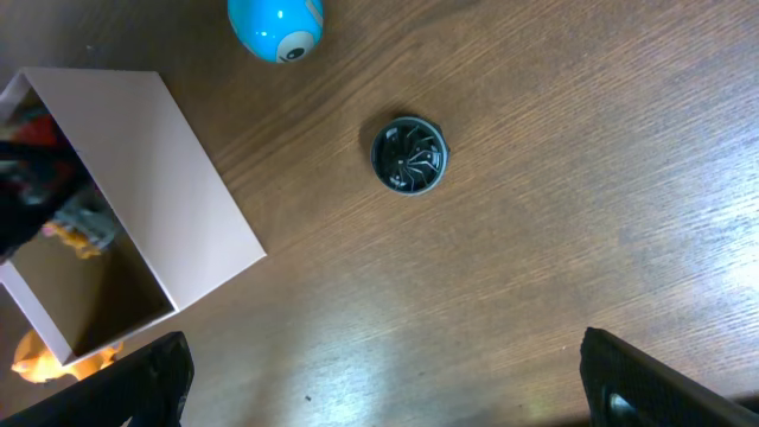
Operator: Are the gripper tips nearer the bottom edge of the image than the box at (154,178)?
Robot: yes
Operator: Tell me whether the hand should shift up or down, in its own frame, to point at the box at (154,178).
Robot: down
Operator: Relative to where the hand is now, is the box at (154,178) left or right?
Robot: left
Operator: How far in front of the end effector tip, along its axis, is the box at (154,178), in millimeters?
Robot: 196
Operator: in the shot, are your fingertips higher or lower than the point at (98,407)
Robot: higher
